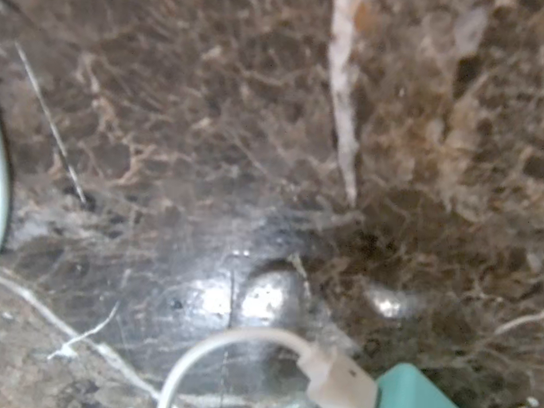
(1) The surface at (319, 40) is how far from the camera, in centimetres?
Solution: 7.4
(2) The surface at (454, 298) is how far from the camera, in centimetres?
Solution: 7.8
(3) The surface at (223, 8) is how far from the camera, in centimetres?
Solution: 7.9
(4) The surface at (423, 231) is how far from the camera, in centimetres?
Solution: 7.6
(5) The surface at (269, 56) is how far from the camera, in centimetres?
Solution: 7.8
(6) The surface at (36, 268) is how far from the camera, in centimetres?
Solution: 11.9
